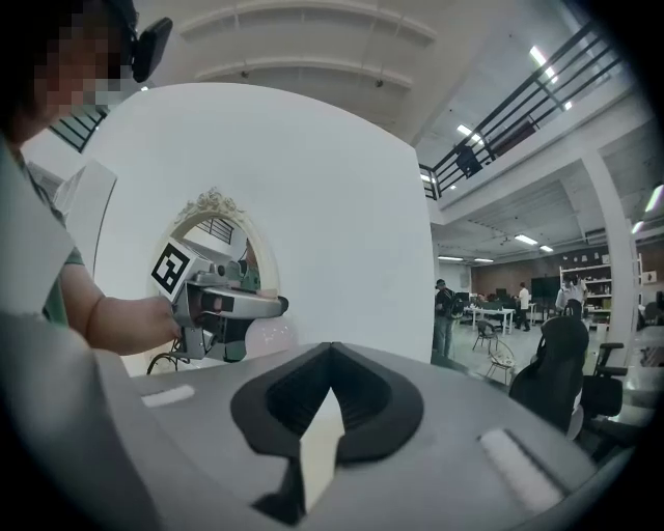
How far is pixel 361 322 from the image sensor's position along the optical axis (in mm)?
529

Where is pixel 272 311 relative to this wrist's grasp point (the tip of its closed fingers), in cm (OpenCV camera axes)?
(-7.2, 0.9, 9.0)

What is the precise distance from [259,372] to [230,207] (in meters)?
0.573

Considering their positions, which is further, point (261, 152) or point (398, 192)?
point (398, 192)

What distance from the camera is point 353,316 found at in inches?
20.68

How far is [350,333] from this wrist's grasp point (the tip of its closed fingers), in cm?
45.5

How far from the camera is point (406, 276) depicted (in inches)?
23.15

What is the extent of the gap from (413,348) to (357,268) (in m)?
0.417

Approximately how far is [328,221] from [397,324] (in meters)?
0.468

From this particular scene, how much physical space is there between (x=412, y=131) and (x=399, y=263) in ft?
14.686

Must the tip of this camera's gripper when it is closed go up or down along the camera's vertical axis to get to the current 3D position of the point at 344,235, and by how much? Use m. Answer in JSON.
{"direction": "up", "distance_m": 0.158}

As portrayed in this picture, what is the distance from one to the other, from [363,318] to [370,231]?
0.322 m

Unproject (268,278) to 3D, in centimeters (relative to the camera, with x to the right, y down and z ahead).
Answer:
(-20.1, 4.2, 47.6)

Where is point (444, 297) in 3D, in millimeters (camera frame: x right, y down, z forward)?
(2180, 617, 2619)

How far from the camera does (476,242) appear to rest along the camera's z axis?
3.455 metres

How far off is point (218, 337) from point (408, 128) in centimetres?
515.1

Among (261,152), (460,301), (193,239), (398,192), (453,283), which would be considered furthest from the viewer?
(453,283)

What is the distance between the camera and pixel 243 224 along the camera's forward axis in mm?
482

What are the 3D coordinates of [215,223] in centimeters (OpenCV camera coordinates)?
(-42.2, -15.2, 48.4)

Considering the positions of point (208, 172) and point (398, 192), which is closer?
point (208, 172)

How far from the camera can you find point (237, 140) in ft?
1.675

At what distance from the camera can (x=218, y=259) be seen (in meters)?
0.478

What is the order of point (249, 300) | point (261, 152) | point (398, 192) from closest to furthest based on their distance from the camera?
point (249, 300)
point (261, 152)
point (398, 192)

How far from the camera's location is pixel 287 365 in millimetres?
74

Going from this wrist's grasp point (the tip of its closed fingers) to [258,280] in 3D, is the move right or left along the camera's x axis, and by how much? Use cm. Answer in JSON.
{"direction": "left", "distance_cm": 22.6}

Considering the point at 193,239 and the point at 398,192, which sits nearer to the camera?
the point at 193,239

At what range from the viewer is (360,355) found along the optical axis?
0.306ft
